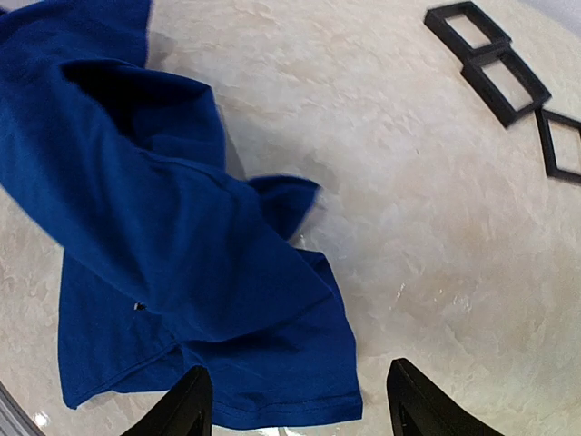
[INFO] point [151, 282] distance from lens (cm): 11
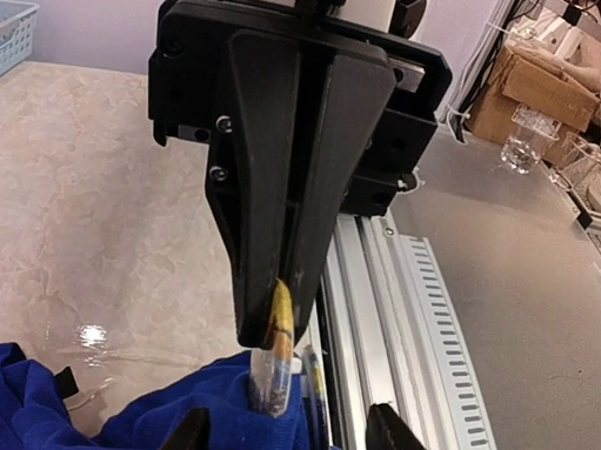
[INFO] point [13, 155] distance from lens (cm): 35
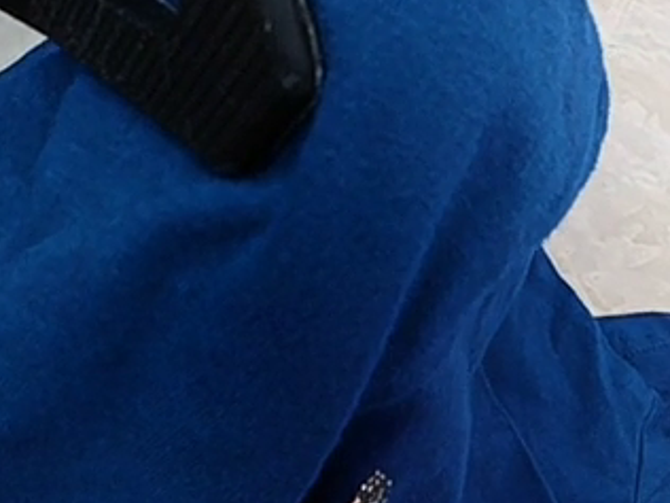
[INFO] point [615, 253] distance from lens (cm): 29
